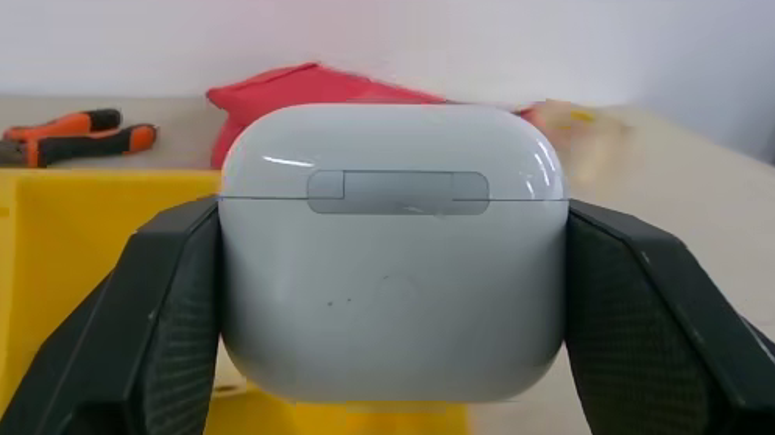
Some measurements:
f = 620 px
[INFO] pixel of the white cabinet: No white cabinet in view.
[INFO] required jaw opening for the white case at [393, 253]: 5 cm.
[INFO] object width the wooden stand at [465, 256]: Not in view.
